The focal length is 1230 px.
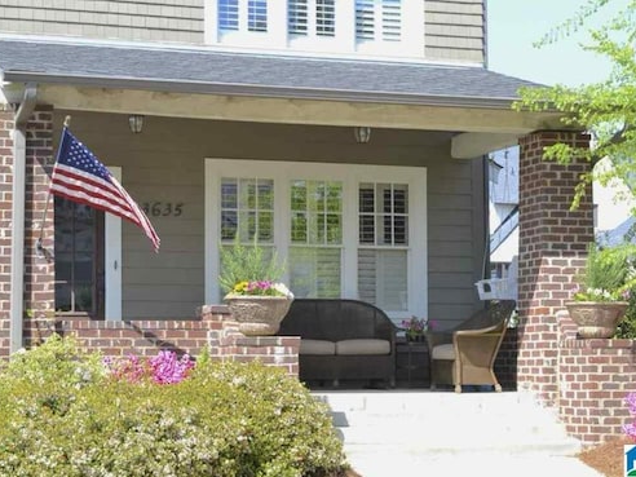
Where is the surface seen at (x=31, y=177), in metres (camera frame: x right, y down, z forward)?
(-2.32, -0.49, 9.91)

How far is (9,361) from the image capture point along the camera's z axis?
9643 mm

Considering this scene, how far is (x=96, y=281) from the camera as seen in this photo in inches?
482

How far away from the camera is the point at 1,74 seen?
9471 mm

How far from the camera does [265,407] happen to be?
26.3 feet

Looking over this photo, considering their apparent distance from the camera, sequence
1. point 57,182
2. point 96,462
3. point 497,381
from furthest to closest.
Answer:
point 497,381
point 57,182
point 96,462

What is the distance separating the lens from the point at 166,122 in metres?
12.3

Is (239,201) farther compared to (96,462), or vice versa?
(239,201)

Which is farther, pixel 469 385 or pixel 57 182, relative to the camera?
pixel 469 385

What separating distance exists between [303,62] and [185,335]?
3535 mm

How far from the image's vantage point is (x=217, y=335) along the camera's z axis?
10197mm

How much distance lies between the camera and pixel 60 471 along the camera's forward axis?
6.85m

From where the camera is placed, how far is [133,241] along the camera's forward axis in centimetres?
1220

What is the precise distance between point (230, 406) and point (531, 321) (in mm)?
4059

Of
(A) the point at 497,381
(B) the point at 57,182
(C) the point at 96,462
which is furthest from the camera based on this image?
(A) the point at 497,381

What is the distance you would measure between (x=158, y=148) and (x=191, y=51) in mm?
1057

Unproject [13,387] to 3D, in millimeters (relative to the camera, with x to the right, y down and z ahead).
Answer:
(-2004, 979, 8065)

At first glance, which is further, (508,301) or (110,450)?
(508,301)

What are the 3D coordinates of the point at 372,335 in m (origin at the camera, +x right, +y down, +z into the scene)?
(0.55, 0.97, 12.30)

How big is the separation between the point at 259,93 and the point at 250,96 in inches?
3.2

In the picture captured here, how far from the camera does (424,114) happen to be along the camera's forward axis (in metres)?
10.7

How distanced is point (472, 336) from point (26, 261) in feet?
13.4

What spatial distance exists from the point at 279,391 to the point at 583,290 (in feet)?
12.1
